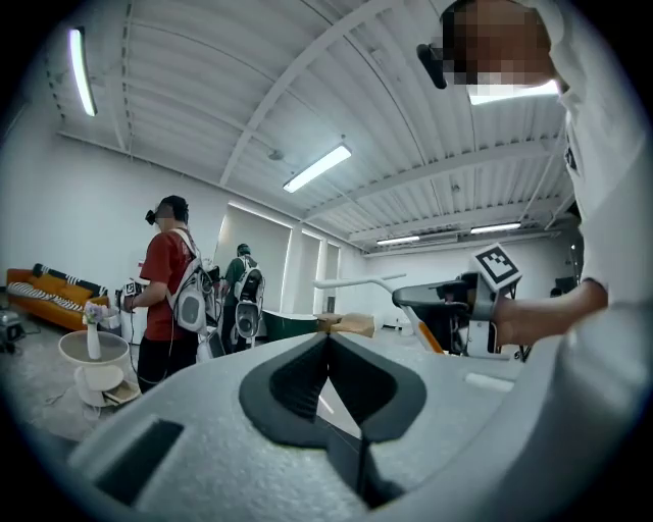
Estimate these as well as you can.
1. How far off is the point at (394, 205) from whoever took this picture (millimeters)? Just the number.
2988
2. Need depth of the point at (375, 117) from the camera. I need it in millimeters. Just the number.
1290
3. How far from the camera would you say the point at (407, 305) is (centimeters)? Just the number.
21.6
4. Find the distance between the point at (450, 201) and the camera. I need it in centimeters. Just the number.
247.0
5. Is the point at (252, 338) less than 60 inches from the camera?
No
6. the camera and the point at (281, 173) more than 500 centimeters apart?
No
